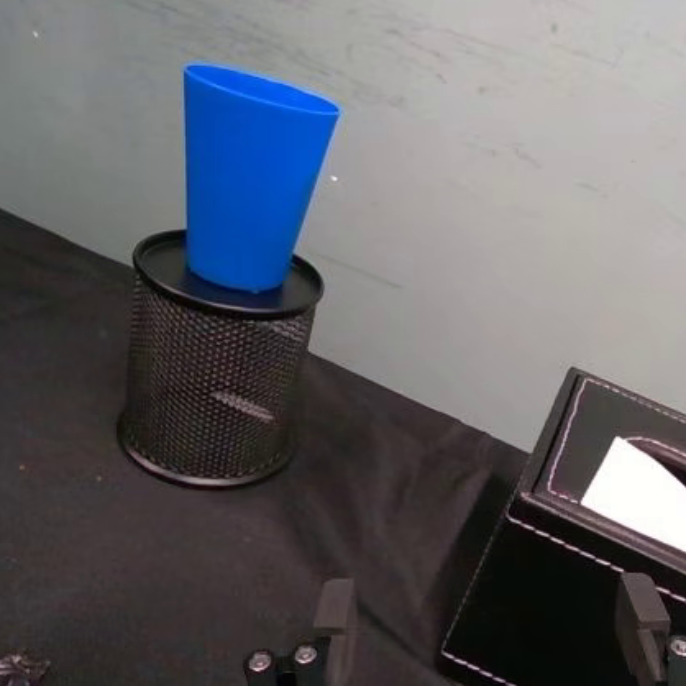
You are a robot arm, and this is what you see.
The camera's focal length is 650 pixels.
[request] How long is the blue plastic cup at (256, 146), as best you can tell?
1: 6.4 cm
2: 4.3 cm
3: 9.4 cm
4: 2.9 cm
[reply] 3
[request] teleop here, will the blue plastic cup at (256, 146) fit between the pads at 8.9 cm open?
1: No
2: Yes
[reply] 2
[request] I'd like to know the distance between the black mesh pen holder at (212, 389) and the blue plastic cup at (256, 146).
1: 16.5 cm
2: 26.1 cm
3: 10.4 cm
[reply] 3
